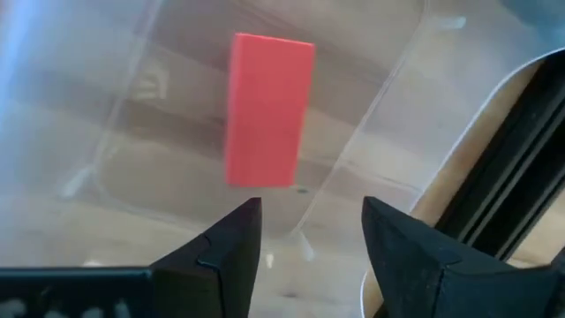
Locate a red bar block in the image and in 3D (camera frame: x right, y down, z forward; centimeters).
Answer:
[267,109], at (-0.8, -2.0, 11.3)

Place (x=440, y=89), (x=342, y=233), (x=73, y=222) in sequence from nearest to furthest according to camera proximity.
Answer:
1. (x=73, y=222)
2. (x=440, y=89)
3. (x=342, y=233)

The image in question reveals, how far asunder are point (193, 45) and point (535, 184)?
260 mm

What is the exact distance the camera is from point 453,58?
0.168m

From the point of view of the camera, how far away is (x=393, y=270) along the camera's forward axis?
8.1cm

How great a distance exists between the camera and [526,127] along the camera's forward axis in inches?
7.54

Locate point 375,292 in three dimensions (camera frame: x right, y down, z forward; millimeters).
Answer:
(74, 113, 242)

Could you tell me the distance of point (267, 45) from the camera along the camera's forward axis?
103 mm

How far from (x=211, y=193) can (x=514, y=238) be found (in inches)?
9.64

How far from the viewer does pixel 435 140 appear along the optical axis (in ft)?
0.624

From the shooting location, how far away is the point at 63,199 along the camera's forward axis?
142 mm

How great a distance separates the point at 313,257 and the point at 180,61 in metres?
0.154

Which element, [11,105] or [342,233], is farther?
[342,233]

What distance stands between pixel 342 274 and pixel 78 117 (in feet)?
0.649

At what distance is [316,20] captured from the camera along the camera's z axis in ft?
0.456

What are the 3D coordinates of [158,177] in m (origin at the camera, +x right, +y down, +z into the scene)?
(-0.068, 0.009, 0.149)

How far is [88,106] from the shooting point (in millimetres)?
129

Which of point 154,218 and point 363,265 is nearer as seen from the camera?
point 154,218
